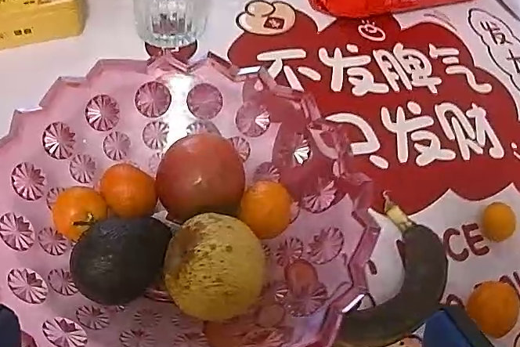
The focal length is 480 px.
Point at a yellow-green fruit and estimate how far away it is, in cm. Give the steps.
Pixel: (212, 269)
Opposite edges: (202, 319), (227, 216)
Size in pixels = sqrt((227 - 202)**2 + (319 - 216)**2) = 106 px
Actual size ~ 6.7 cm
Depth = focal length * actual size / size in pixels = 480 * 6.7 / 106 = 30.3 cm
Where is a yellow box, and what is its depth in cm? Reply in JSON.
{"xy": [30, 3], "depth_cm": 46.6}
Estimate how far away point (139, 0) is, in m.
0.46
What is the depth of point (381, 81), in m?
0.49
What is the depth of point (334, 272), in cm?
30.3
